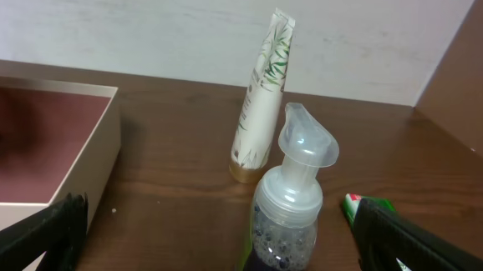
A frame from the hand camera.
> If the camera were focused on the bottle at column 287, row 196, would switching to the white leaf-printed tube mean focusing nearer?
No.
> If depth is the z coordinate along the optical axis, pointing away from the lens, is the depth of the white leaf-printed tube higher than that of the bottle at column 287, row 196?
Yes.
